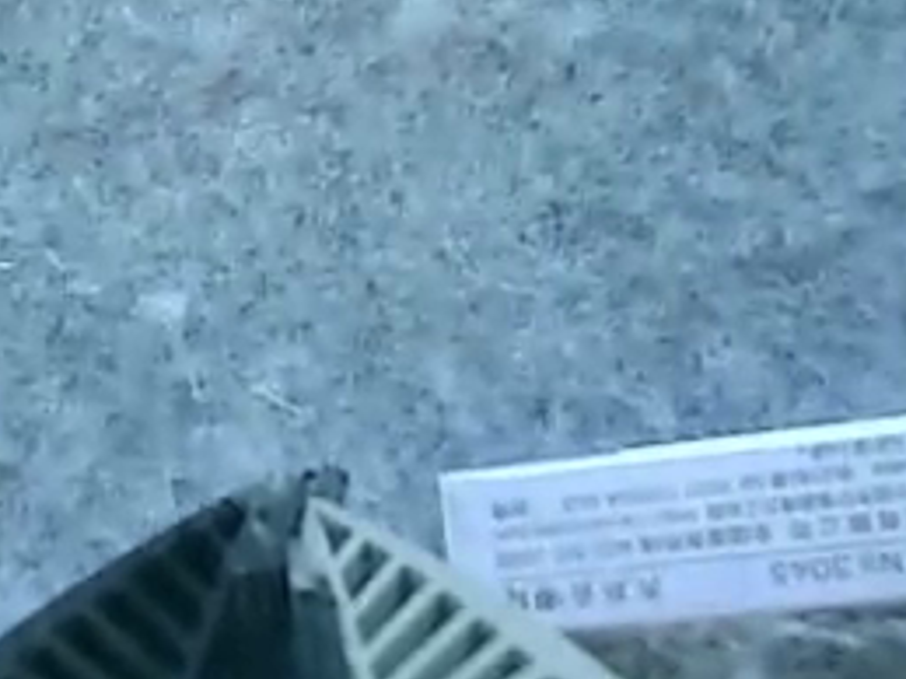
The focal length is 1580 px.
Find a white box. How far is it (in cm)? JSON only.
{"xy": [813, 512], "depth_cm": 13.5}
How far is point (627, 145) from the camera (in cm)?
16.2
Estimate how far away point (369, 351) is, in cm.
16.5
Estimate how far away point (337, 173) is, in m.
0.171
